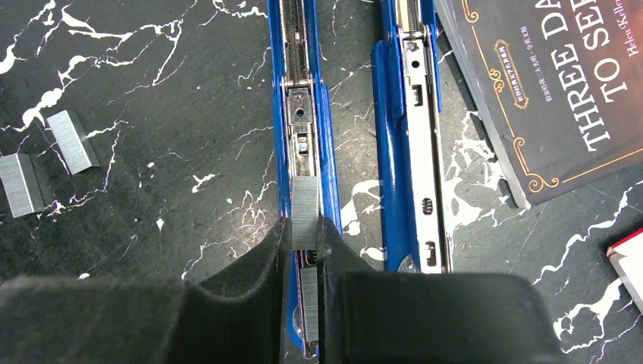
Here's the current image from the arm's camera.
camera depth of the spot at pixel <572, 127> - 18 centimeters.
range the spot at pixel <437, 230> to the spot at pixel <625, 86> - 13 centimeters.
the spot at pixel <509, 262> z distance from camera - 19 centimeters.
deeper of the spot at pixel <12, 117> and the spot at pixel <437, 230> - The spot at pixel <12, 117>.
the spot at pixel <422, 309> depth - 3 centimeters.
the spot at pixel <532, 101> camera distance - 18 centimeters.
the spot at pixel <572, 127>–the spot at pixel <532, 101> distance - 3 centimeters.
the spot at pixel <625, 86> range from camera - 18 centimeters.
